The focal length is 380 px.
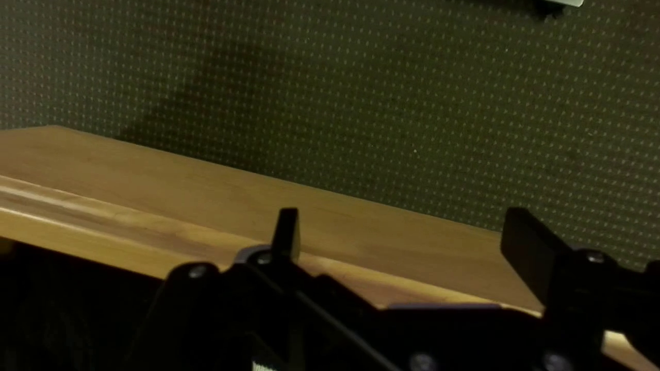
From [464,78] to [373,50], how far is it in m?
0.22

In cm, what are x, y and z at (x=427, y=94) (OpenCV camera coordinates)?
(22.3, -21.6, 88.0)

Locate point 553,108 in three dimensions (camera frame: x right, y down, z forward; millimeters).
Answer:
(499, -175, 850)

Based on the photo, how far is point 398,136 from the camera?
2.992ft

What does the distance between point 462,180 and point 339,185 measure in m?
0.30

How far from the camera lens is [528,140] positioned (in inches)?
34.37

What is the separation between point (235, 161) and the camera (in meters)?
0.98

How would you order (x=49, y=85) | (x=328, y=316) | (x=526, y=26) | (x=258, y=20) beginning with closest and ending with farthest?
(x=328, y=316)
(x=526, y=26)
(x=258, y=20)
(x=49, y=85)

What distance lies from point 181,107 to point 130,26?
225 millimetres

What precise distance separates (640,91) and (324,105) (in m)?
0.69

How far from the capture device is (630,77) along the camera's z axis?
813 mm

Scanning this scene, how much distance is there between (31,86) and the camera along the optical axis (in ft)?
3.26

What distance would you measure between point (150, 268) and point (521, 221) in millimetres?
176

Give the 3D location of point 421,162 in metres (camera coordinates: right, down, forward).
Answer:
(0.218, -0.060, 0.920)

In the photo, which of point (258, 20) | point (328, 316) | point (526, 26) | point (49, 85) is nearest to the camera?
point (328, 316)

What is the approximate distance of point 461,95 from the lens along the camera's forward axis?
87.0 cm

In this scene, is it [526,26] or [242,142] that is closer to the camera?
[526,26]

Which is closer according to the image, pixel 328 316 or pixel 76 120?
pixel 328 316

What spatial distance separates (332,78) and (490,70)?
358 millimetres

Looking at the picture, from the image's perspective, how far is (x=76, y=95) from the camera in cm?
98.9

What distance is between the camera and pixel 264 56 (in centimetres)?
91.2

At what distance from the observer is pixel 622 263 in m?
0.92

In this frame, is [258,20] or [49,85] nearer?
[258,20]
